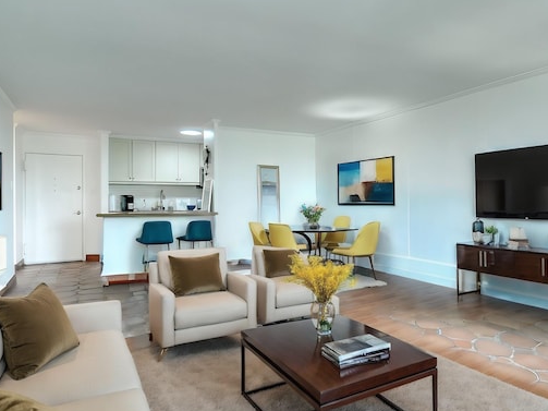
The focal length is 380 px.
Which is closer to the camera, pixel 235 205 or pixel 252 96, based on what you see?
pixel 252 96

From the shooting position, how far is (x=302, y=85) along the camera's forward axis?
4583mm

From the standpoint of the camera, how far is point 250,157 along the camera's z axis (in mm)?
7346

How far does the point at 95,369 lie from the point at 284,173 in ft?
20.0

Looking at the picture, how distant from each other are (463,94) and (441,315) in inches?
114

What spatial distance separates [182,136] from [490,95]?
18.9 ft

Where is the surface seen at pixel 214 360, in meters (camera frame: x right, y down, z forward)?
(-0.46, 1.19, 2.93)

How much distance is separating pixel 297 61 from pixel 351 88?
46.1 inches

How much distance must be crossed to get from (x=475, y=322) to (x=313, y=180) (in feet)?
15.7

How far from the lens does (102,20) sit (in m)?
2.98

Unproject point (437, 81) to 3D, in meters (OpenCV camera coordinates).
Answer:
(1.94, -1.48, 4.41)

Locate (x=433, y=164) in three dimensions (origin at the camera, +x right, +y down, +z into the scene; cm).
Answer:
(231, -60, 539)

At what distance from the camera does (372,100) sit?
5284 mm

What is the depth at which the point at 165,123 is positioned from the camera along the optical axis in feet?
22.1

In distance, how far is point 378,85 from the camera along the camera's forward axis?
15.0ft

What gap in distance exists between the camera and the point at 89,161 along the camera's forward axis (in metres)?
7.99

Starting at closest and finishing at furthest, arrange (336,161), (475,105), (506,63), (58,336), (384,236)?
(58,336) < (506,63) < (475,105) < (384,236) < (336,161)

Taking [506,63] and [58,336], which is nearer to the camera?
[58,336]

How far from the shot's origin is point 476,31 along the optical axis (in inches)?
123

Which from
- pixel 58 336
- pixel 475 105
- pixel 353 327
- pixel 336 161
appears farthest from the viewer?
pixel 336 161

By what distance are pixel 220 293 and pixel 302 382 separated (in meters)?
1.68

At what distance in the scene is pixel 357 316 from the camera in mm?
3886

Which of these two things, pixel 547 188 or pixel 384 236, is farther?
pixel 384 236
